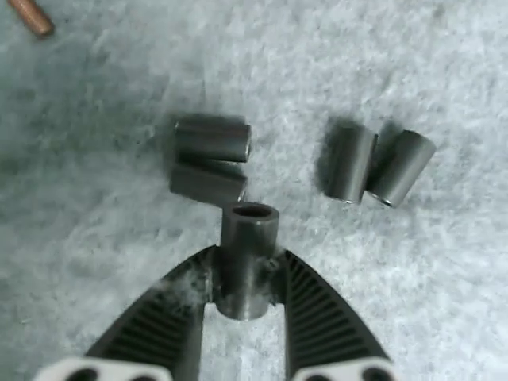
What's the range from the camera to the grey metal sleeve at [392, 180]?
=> 159mm
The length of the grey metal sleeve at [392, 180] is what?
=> 33mm
